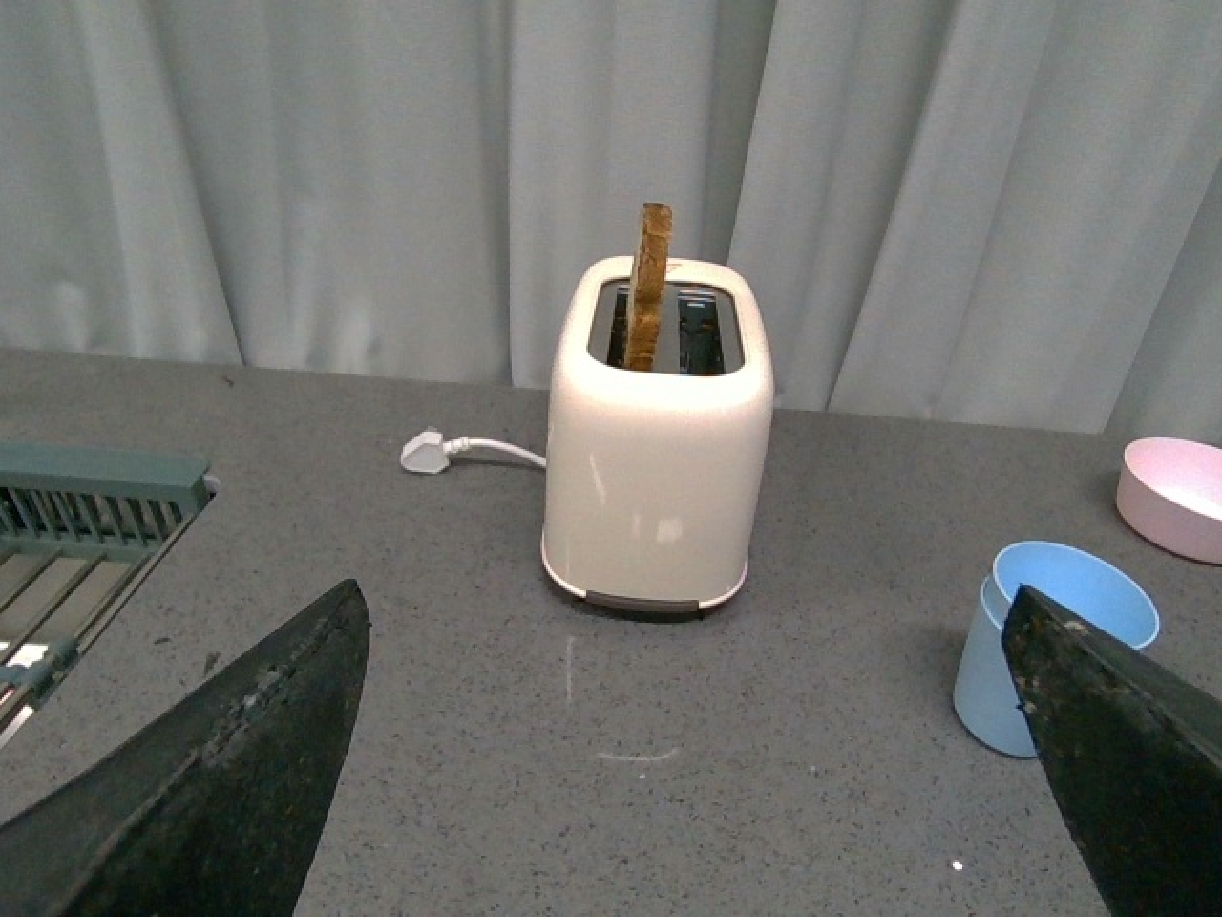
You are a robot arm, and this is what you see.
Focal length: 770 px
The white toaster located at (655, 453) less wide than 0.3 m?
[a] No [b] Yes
b
